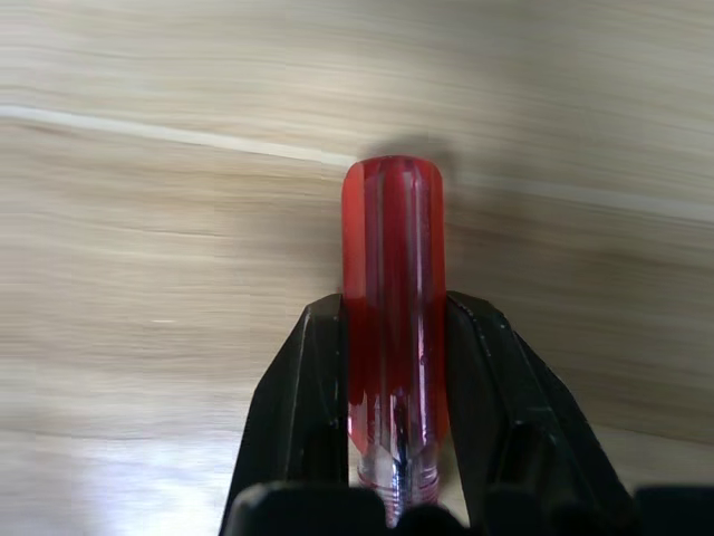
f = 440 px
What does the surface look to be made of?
It seems to be made of wood or a wood-look laminate.
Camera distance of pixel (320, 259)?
Somewhere near 0.117 meters.
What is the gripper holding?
A red screwdriver handle.
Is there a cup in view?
No, there isn't.
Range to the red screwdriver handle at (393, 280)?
About 0.092 meters.
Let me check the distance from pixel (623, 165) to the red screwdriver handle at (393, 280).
They're about 0.075 meters apart.
